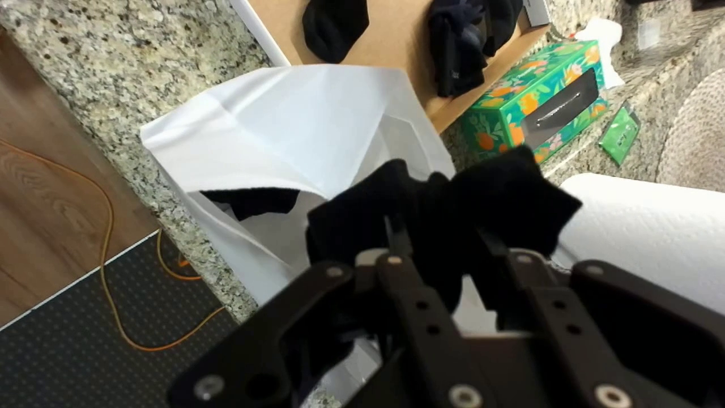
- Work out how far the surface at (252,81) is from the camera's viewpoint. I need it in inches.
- about 14.8 in
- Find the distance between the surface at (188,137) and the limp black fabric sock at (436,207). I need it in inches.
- about 8.5 in
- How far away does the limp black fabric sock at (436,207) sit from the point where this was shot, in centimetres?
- about 15.7 cm
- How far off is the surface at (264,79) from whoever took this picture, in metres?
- about 0.365 m
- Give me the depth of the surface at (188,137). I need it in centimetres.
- about 29.9 cm
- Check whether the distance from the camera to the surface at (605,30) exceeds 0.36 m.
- yes
